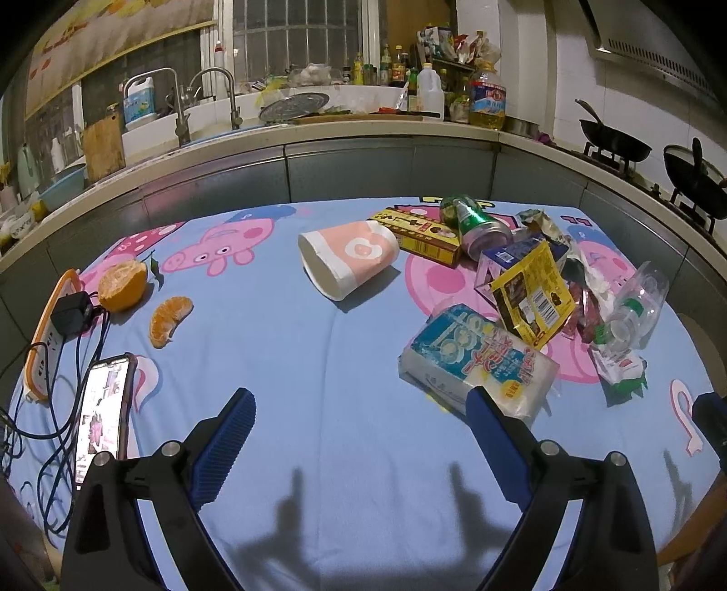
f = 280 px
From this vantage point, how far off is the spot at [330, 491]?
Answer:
About 144 mm
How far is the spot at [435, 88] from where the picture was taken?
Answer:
About 794 mm
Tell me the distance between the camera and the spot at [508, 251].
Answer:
About 234 mm
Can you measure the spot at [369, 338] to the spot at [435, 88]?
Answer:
About 1090 mm
